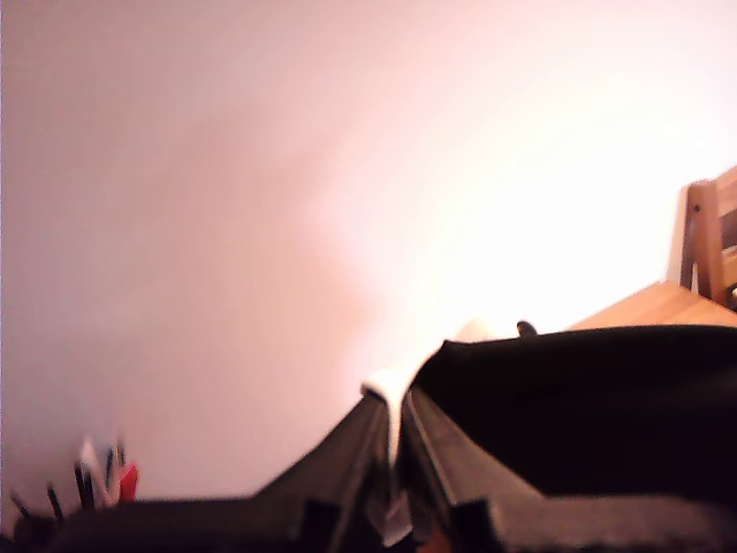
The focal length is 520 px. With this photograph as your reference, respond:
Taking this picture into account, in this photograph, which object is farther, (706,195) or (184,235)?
(706,195)

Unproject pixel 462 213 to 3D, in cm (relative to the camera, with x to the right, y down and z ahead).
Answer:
(10.9, -9.9, 70.1)

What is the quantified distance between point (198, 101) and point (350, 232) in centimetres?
22.5

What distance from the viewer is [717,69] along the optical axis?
29.65 inches

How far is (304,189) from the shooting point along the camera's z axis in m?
0.61

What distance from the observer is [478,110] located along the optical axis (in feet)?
2.12

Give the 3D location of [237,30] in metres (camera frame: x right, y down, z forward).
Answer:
(-0.140, -0.251, 0.512)

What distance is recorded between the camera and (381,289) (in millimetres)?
705

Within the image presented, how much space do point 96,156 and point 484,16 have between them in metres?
0.44

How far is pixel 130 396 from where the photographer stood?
2.092 feet

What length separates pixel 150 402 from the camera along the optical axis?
0.65m

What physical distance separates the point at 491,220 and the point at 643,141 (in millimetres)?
258

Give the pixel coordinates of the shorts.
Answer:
[386,398]

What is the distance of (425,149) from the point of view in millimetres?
641

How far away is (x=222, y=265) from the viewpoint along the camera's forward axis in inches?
24.04

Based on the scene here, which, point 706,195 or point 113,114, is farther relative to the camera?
point 706,195

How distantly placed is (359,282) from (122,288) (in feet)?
0.92
